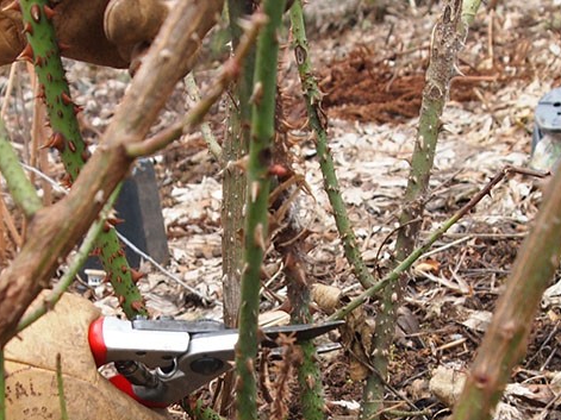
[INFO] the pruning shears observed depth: 68.7cm.
